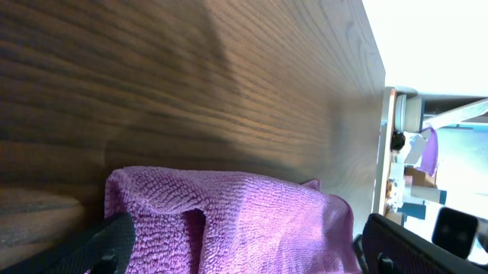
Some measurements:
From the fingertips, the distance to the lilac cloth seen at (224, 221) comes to 2.5 cm.
